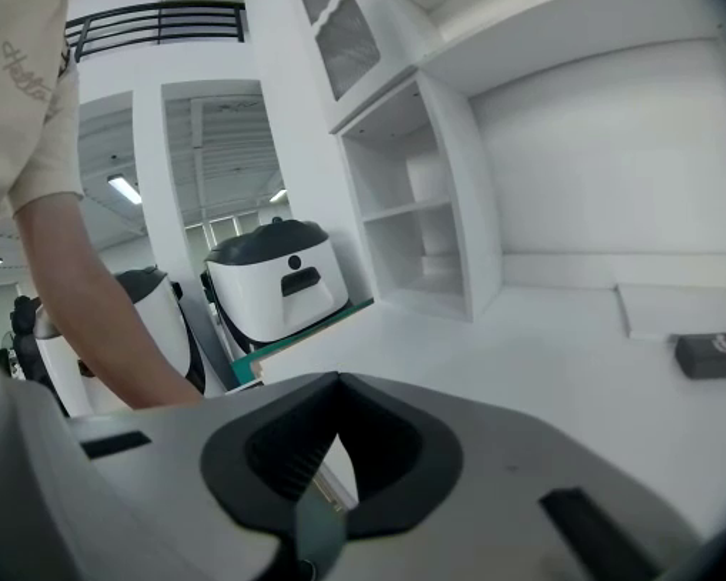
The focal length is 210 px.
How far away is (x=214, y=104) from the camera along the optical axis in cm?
137.9

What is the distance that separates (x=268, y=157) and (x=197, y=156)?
1438mm

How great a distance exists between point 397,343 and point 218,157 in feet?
12.302

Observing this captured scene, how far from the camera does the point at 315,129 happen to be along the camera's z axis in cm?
89.9

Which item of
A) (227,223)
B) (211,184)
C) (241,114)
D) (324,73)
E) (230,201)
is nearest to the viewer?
(324,73)

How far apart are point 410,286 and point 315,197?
2.662ft

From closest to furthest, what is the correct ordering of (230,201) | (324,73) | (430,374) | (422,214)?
(430,374), (324,73), (422,214), (230,201)

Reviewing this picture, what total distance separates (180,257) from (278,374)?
1.222 m

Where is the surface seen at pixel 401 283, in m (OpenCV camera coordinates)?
(0.124, -0.022, 0.688)

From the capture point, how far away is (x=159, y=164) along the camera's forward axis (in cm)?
85.5

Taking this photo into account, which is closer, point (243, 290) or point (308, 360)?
point (308, 360)

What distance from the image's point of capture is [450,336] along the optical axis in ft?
1.329

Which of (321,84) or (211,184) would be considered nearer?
(321,84)

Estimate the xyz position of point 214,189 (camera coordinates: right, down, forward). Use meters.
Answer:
(-3.142, -2.112, 3.599)

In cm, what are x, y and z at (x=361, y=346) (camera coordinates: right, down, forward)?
(-0.2, 11.6, 44.6)

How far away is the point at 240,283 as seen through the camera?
689 mm

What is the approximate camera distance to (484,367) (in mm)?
305

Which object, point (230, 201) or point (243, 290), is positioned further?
point (230, 201)

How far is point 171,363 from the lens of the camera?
0.524 meters

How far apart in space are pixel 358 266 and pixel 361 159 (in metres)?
0.588

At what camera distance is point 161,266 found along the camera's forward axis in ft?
3.223

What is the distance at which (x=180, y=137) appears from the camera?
158.0 cm

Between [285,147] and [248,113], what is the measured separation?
1425 millimetres
